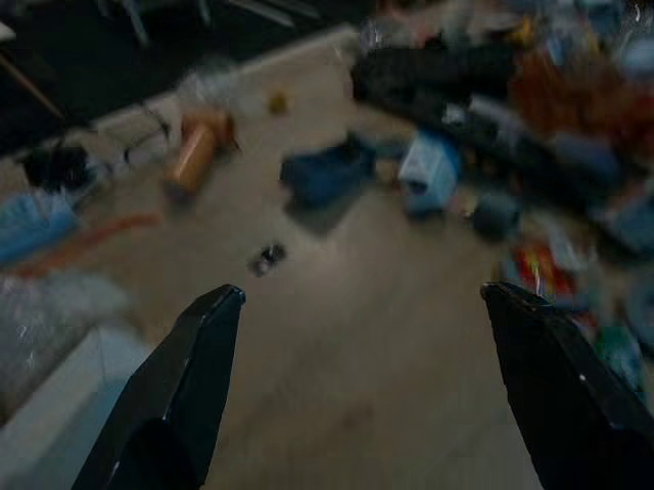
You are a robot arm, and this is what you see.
> So how far away from us is point 346,213 in this picture?
15 inches
> Tell me: point 179,153 or point 620,388, which is nearer the camera?
Point 620,388
> what is distance of point 608,293 to the camera
11 inches
> Need depth of point 88,182 from the camera.
16 inches
> Tell me the distance from the viewpoint to point 412,358.
11 inches
